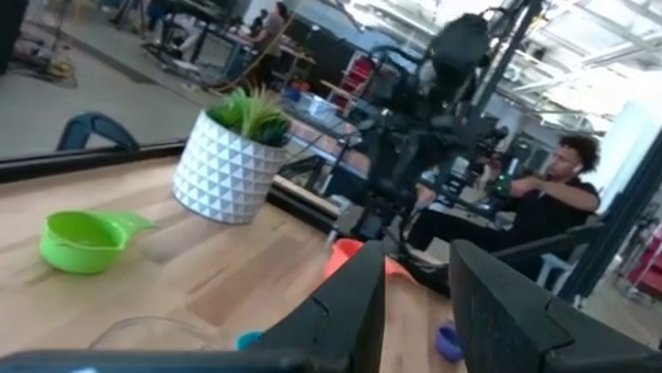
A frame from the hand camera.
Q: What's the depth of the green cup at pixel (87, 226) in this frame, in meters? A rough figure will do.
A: 0.42 m
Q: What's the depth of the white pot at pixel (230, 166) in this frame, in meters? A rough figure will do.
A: 0.60 m
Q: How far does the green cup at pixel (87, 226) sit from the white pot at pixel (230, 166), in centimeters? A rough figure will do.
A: 20 cm
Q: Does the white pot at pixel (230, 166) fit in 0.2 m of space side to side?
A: yes
